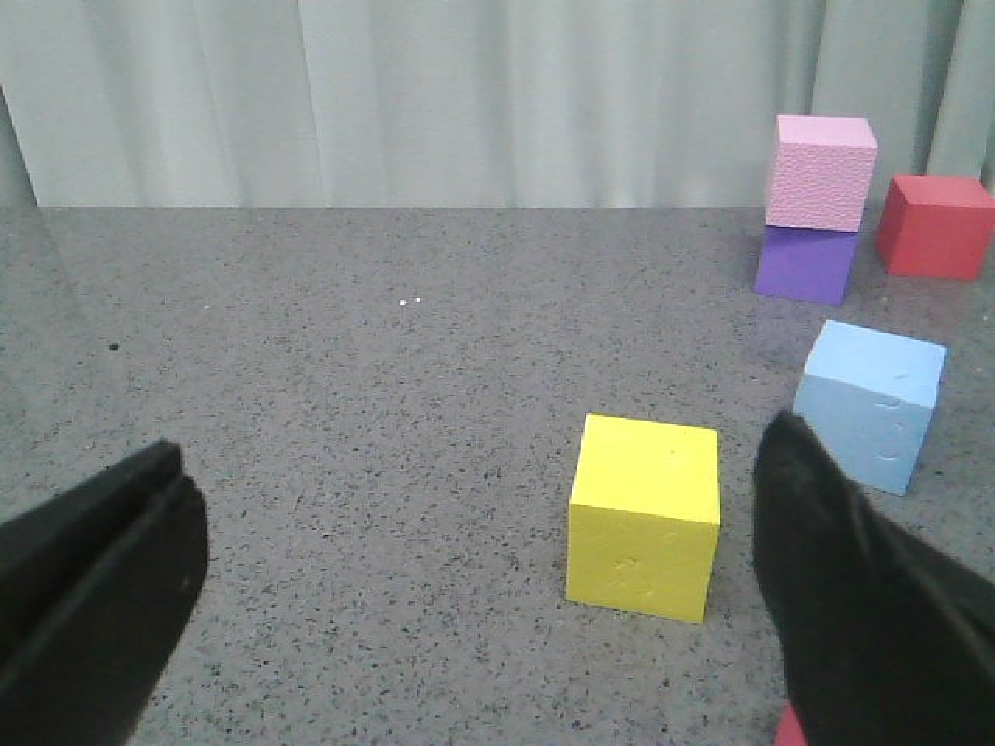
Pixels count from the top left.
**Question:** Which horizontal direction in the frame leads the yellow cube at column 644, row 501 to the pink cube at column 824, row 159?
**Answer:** right

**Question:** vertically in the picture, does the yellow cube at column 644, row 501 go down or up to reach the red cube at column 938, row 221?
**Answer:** up

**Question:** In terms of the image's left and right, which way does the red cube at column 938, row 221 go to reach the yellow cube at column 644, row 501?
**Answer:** left

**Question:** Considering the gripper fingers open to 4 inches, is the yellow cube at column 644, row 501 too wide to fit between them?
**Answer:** no

